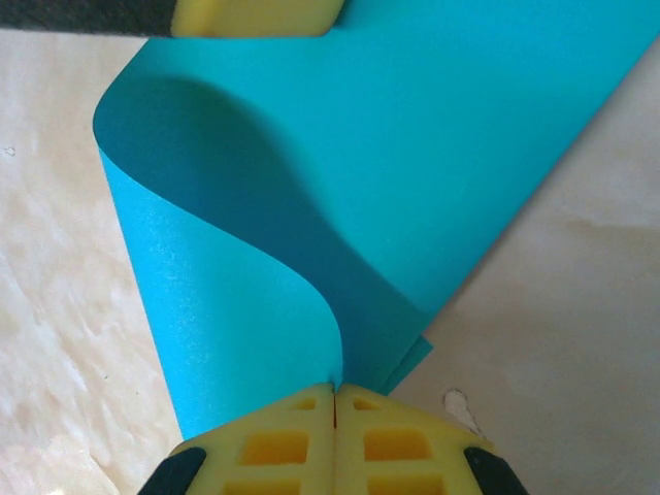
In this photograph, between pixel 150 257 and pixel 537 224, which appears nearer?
pixel 537 224

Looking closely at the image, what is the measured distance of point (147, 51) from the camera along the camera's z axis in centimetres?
9.8

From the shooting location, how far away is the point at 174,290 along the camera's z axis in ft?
0.314

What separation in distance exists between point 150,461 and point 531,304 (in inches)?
5.32

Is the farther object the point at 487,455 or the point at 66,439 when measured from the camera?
the point at 66,439

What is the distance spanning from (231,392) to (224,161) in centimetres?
5.5

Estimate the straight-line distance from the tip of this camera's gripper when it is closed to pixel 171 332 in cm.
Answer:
4.3

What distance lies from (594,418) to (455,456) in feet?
0.109

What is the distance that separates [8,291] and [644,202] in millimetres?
215

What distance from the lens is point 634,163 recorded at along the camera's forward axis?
6.7 centimetres

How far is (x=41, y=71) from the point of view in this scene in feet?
0.451

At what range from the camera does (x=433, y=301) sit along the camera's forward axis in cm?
8.3

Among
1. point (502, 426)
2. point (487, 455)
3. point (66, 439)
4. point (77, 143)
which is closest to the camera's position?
point (487, 455)

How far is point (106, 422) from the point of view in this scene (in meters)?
0.149

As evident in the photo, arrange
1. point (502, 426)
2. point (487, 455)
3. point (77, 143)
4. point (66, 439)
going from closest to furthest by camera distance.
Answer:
1. point (487, 455)
2. point (502, 426)
3. point (77, 143)
4. point (66, 439)

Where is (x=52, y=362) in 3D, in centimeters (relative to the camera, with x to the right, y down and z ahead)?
(-11.2, 4.4, 16.1)

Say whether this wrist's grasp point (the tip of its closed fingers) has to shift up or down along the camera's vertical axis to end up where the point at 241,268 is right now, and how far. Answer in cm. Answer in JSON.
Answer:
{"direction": "up", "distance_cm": 3.2}

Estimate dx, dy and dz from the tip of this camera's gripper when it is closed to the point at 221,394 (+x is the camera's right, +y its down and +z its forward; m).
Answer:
(-0.027, 0.000, 0.006)

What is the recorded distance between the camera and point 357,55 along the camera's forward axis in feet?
0.262

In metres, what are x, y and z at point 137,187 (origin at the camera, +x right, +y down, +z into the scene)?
(-0.044, -0.015, 0.093)

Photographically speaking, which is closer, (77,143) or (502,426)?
(502,426)

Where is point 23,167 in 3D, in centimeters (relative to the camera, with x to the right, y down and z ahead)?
(-11.6, -3.2, 15.1)

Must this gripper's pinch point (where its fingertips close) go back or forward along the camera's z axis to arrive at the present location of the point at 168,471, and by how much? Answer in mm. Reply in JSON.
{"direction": "back", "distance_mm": 35}

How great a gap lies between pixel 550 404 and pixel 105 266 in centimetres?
13.5

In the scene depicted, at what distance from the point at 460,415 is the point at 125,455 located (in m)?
0.125

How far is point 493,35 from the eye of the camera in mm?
70

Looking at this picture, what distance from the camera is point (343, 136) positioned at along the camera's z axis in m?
0.083
